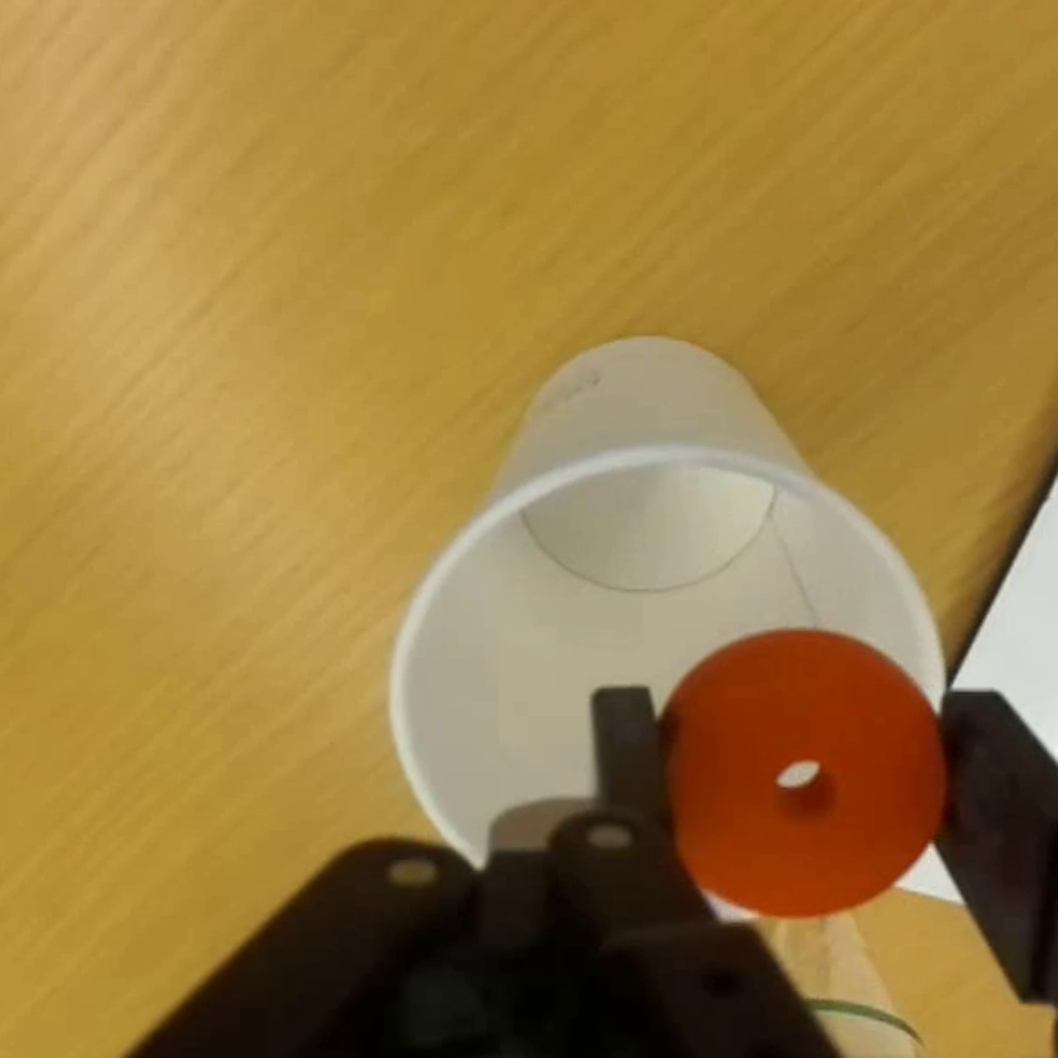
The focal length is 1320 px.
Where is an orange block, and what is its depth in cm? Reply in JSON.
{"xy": [793, 707], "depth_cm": 16.5}
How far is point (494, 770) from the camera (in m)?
0.23
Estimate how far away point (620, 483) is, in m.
0.30
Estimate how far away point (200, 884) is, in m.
0.36
